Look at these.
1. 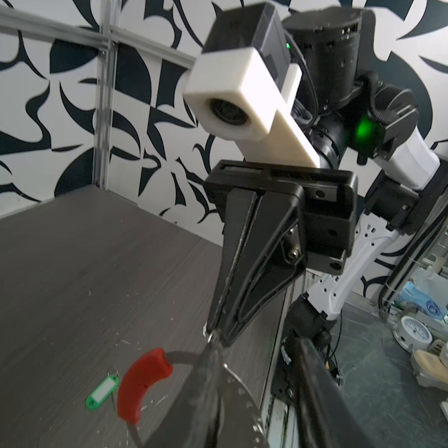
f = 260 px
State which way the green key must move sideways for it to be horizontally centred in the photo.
Right
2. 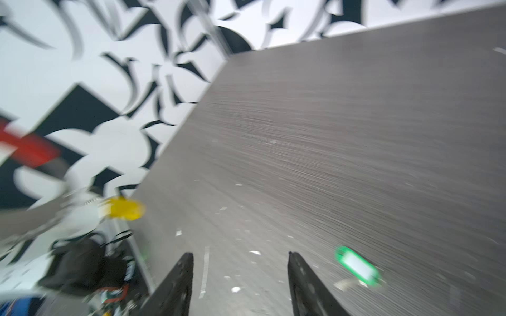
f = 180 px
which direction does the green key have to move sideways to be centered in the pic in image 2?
Left
